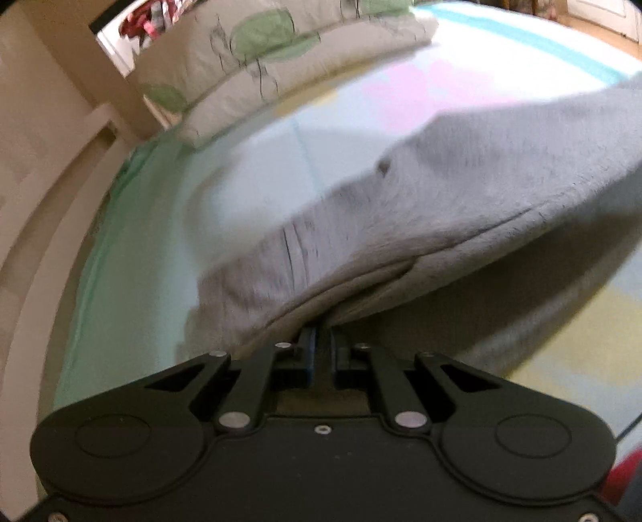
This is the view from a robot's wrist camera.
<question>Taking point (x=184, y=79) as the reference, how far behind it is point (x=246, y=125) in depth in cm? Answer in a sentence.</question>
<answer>Depth-wise, point (x=246, y=125) exceeds point (x=184, y=79) by 10.0 cm.</answer>
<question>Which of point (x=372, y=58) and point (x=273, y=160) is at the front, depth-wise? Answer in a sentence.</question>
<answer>Between point (x=372, y=58) and point (x=273, y=160), the lens is nearest to point (x=273, y=160).</answer>
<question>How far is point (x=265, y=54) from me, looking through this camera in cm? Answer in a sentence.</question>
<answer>The distance from the camera to point (x=265, y=54) comes out to 47.0 cm.</answer>
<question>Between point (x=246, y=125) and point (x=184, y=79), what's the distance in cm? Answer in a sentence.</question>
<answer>Point (x=184, y=79) lies at a distance from point (x=246, y=125) of about 16.5 cm.</answer>
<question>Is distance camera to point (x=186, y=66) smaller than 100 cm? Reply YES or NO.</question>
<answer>YES</answer>
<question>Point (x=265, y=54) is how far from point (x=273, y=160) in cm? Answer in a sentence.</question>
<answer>Measured in 3D, the distance from point (x=273, y=160) to point (x=265, y=54) is 26.3 cm.</answer>
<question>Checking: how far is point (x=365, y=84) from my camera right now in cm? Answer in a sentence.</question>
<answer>The distance from the camera to point (x=365, y=84) comes out to 46.2 cm.</answer>
